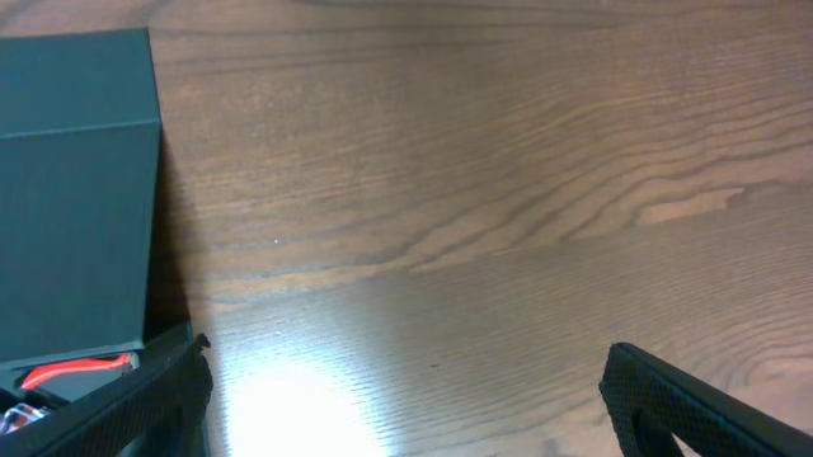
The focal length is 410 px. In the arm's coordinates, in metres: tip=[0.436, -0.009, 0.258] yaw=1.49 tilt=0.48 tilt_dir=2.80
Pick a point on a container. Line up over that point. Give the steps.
Container: pixel (76, 191)
Spot straight below the gripper: (363, 278)
Offset right in the image ≈ -0.218 m
Offset up in the image ≈ 0.069 m
Image right, in the arm's axes = (cos(yaw), sin(yaw)) = (cos(1.49), sin(1.49)) = (0.081, 0.997)
Image up, in the arm's axes = (-sin(yaw), cos(yaw)) = (-0.997, 0.081)
Move = offset right × image right + offset up × image up = -0.218 × (0.081, 0.997) + 0.069 × (-0.997, 0.081) = (-0.086, -0.212) m
New position = tip + move = (0.436, -0.009) + (-0.086, -0.212) = (0.350, -0.221) m
Distance to move = √((-0.086)² + (-0.212)²) = 0.229 m
Lined up already (within 0.02 m)? 0.229 ≥ 0.02, so no
